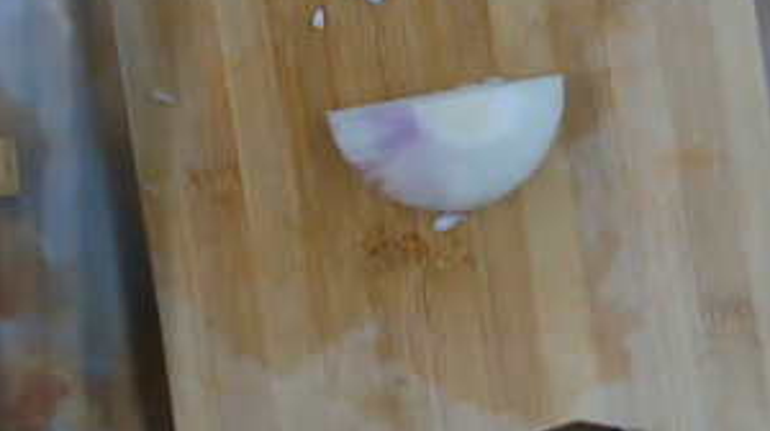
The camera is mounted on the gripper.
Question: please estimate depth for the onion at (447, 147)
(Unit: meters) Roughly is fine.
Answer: 0.40 meters

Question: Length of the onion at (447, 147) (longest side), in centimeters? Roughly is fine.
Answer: 7 centimeters

